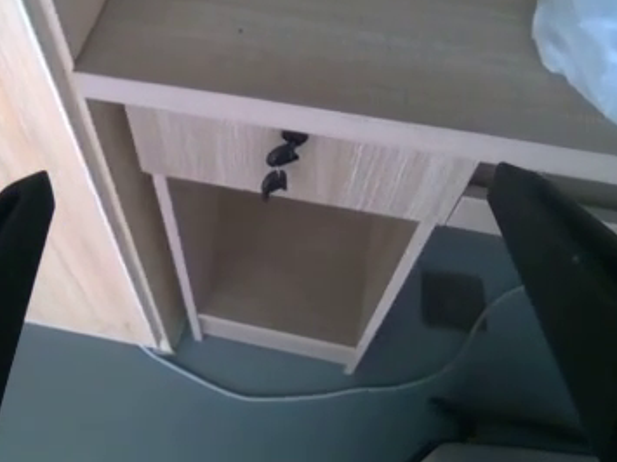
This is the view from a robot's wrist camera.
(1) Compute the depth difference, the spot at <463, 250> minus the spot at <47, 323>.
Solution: Seen from the camera, the spot at <463, 250> lies further off than the spot at <47, 323> by about 0.259m.
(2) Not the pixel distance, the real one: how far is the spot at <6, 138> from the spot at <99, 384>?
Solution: The vector from the spot at <6, 138> to the spot at <99, 384> has a length of 0.655m.
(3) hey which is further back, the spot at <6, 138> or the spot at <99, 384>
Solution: In terms of distance to the camera, between the spot at <6, 138> and the spot at <99, 384> the larger belongs to the spot at <99, 384>.
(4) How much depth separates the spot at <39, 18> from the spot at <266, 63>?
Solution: Subtracting the depth of the spot at <39, 18> from that of the spot at <266, 63> gives 0.071m.
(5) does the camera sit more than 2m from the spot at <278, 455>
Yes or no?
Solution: no
